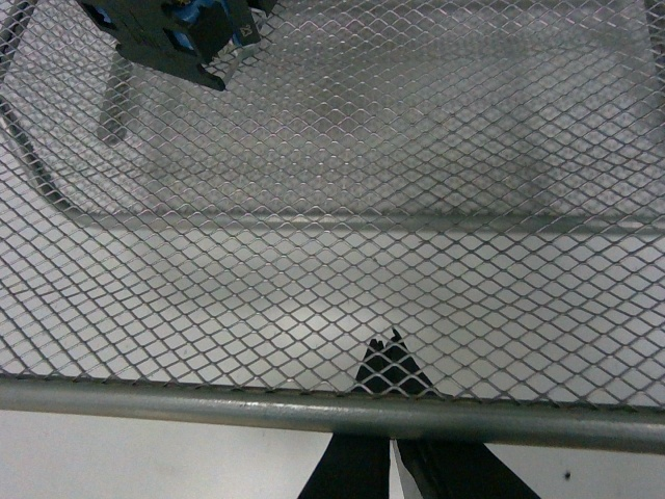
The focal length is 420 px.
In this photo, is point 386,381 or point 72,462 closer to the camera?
point 386,381

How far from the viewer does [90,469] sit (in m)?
0.155

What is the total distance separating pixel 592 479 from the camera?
0.139 metres

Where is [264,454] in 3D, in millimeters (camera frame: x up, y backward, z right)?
(-74, -151, -25)

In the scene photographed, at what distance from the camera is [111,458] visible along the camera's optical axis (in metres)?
0.156

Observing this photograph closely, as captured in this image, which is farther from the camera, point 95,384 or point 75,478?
point 75,478

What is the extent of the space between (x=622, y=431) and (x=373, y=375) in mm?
41

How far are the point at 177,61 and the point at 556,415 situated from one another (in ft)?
0.413

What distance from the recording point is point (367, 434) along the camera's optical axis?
6.8 centimetres

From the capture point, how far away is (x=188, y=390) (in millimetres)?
69

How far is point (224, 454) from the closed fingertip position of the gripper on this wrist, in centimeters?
8.8

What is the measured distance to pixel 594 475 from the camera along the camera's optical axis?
139 millimetres

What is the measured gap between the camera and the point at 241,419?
0.068 meters

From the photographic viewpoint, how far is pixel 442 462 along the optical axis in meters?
0.063

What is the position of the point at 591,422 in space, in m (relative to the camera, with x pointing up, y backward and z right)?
(-0.027, -0.066, 0.042)

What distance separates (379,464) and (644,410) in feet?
0.146

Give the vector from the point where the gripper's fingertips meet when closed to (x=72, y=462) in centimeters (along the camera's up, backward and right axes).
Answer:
(-5.7, -5.6, -10.8)

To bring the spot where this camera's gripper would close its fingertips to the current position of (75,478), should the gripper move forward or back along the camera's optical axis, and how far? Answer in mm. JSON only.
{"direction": "forward", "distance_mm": 54}

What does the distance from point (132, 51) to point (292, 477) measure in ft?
0.490

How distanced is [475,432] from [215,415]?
0.140 ft

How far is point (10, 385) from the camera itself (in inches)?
2.79

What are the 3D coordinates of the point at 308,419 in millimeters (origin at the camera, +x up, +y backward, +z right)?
(-27, -68, -4)

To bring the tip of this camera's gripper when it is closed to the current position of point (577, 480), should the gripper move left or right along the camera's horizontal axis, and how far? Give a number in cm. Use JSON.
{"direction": "right", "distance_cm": 7.5}

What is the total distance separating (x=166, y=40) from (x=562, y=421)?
127 mm

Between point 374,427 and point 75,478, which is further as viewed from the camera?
point 75,478
